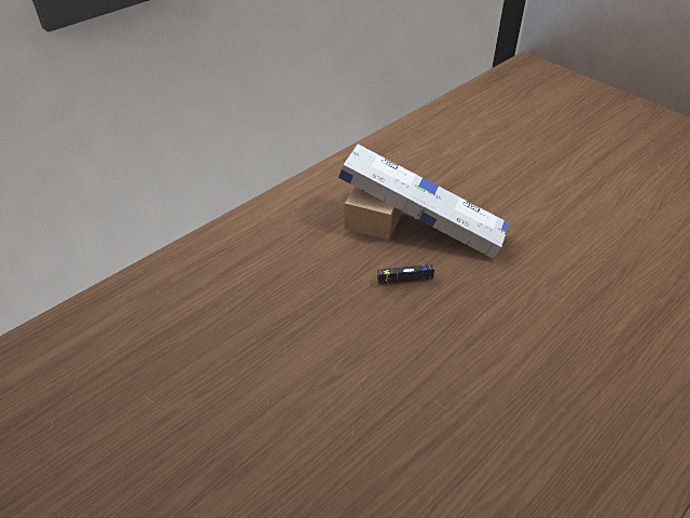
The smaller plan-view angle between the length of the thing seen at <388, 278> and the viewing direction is 82 degrees.
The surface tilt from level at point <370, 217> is 90 degrees.
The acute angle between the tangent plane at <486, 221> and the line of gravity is 72 degrees.
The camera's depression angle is 44 degrees.
